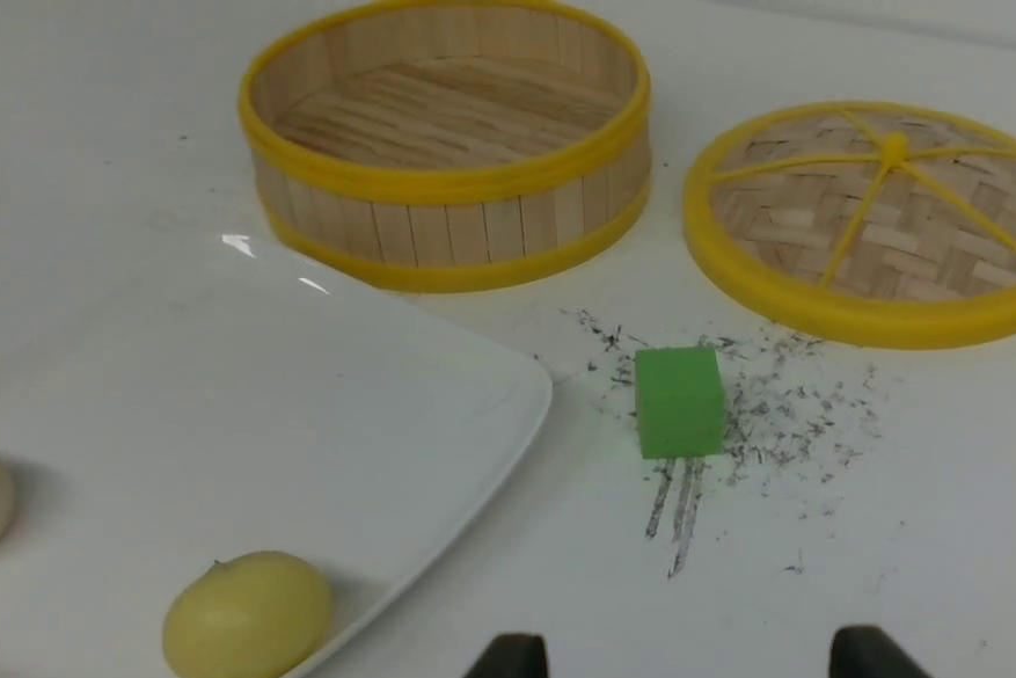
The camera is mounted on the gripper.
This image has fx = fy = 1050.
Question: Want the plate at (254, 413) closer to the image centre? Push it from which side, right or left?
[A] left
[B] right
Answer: A

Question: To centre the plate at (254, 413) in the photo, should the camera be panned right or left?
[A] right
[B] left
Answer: B

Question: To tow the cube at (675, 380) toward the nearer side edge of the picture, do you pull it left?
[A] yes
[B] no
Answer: B

